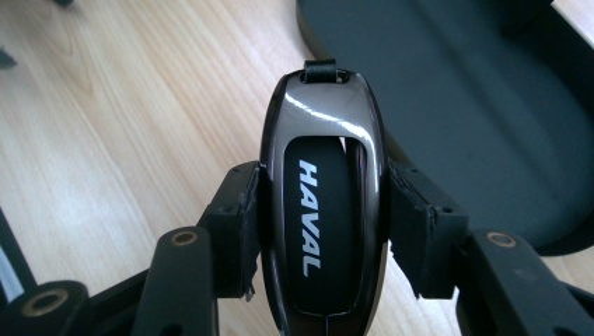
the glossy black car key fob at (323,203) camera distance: 3 in
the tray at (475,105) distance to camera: 9 in
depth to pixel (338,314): 3 in
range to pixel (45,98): 9 in
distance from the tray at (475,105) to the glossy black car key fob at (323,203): 8 in
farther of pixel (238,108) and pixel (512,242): pixel (238,108)
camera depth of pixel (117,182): 9 in
